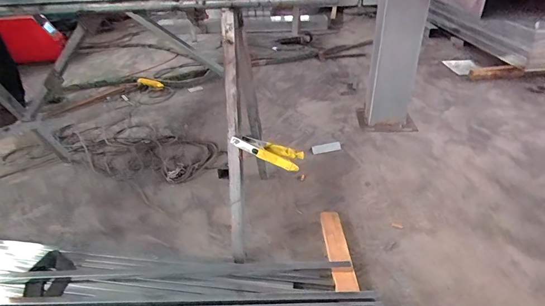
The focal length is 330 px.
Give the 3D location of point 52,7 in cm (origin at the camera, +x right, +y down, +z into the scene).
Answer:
(-59.5, -39.4, 89.9)

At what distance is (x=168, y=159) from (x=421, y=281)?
1.097 meters

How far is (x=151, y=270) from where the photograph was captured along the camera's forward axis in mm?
954

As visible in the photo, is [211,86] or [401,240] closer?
[401,240]

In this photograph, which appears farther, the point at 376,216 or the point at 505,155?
the point at 505,155

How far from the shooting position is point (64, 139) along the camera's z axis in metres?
1.828

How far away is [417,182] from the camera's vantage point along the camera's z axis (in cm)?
123.7

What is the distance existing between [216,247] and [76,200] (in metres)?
0.676

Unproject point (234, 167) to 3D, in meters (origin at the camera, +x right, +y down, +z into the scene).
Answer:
(-0.102, 0.040, 0.894)

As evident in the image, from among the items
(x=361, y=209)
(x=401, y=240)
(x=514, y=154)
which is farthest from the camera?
(x=514, y=154)

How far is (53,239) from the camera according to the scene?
1148 millimetres

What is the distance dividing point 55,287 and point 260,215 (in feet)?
2.096

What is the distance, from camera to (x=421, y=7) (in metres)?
0.619

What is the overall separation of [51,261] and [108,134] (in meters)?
0.989

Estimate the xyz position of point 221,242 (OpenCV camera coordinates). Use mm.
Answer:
(-166, 291, 1076)

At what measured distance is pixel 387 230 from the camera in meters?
1.041

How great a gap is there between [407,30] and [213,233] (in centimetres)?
81.7

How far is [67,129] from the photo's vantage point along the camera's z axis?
193.7cm

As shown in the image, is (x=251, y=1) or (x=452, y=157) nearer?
(x=251, y=1)

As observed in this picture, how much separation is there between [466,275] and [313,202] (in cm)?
49.3

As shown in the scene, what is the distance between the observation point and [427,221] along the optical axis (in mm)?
1067

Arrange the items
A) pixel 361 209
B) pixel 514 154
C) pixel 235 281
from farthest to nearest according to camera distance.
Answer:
pixel 514 154
pixel 361 209
pixel 235 281

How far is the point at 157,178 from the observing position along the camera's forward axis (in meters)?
1.401
